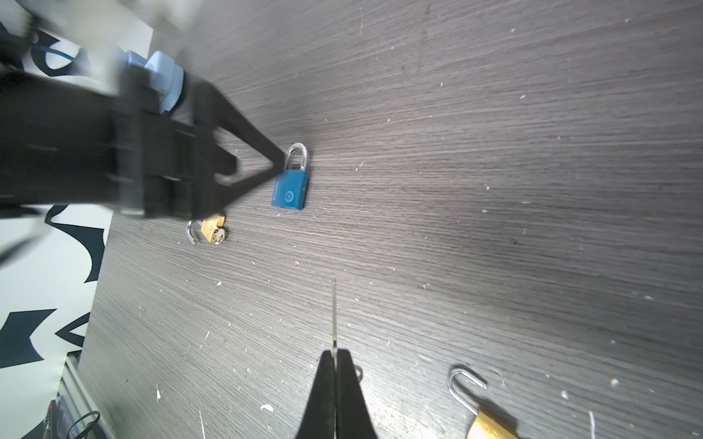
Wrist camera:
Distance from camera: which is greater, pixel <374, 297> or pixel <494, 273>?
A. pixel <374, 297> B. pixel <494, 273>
A
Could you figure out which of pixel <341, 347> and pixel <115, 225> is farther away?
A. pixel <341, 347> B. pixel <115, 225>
B
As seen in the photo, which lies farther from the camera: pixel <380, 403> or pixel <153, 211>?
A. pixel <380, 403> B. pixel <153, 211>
A
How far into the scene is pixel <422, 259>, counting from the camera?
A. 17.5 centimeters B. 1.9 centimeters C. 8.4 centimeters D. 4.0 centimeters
A
